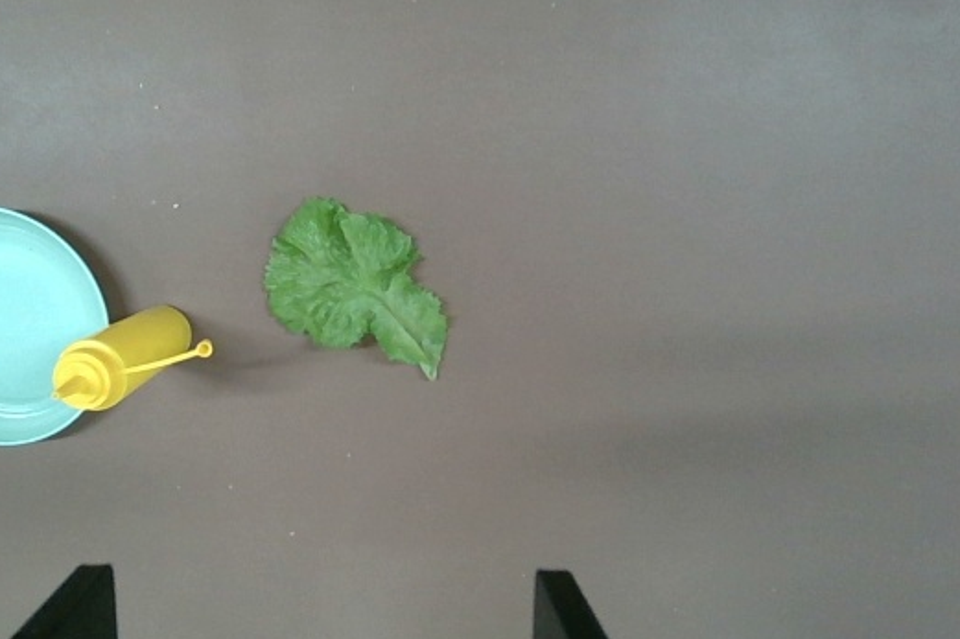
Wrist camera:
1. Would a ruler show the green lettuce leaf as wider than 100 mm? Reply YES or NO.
YES
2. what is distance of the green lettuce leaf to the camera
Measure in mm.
roughly 564 mm
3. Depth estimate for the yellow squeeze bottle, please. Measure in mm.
roughly 440 mm
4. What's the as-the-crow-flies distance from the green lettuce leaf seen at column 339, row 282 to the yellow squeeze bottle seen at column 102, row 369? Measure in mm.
roughly 197 mm
